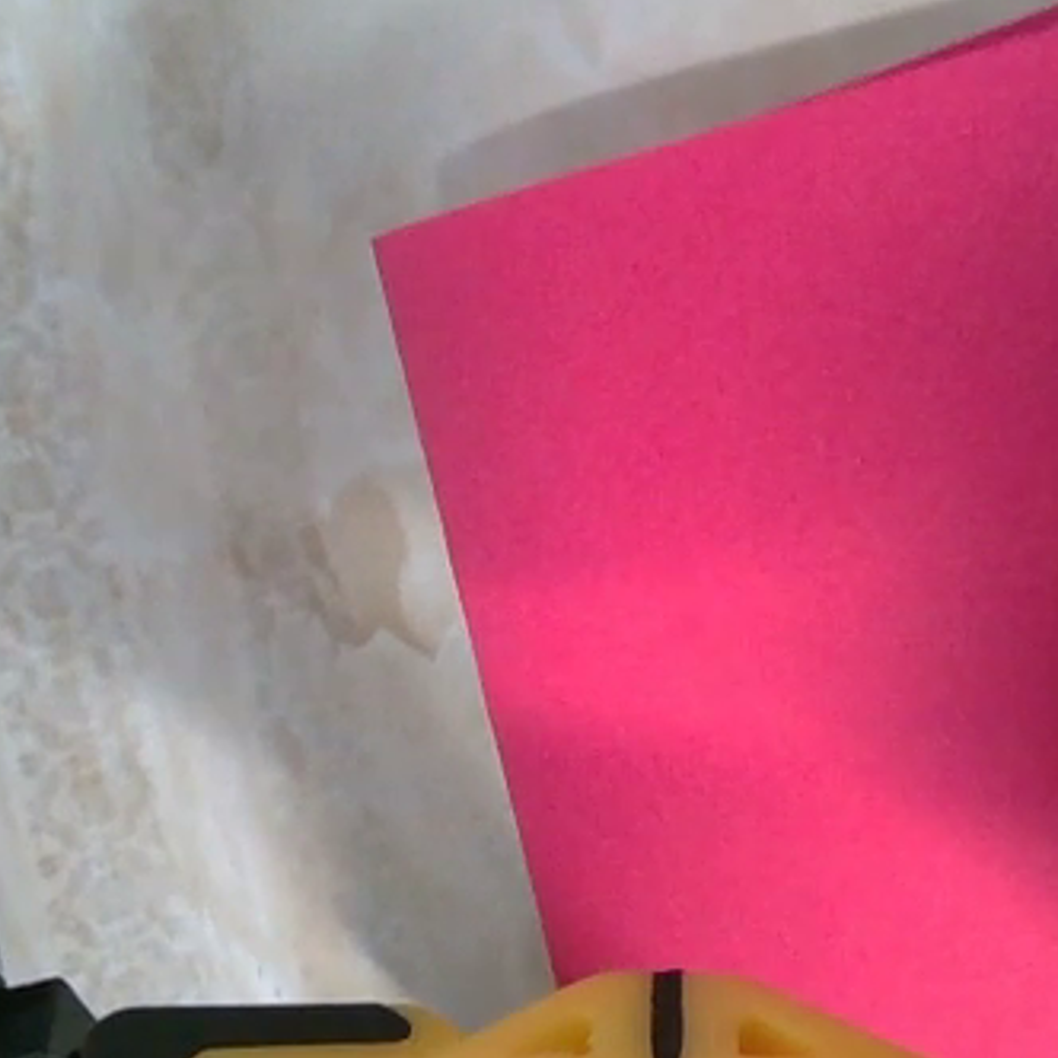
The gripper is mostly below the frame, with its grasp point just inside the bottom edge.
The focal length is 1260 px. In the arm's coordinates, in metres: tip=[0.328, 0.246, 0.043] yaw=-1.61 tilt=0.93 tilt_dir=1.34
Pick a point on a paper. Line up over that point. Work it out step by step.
Paper: pixel (836, 412)
Spot straight below the gripper: (942, 904)
Offset right in the image: about -0.014 m
Offset up in the image: about 0.042 m
Image right, in the arm's axes = (cos(yaw), sin(yaw)) = (cos(-1.61), sin(-1.61)) = (-0.039, -0.999)
Image up, in the arm's axes = (-sin(yaw), cos(yaw)) = (0.999, -0.039)
Move = offset right * image right + offset up * image up = -0.014 * (-0.039, -0.999) + 0.042 * (0.999, -0.039) = (0.043, 0.012) m
Goal = tip + move = (0.328, 0.246) + (0.043, 0.012) = (0.371, 0.258) m
Length of the move = sqrt(0.043^2 + 0.012^2) = 0.045 m
Lined up before the move (within 0.02 m)? 0.045 >= 0.02, so no
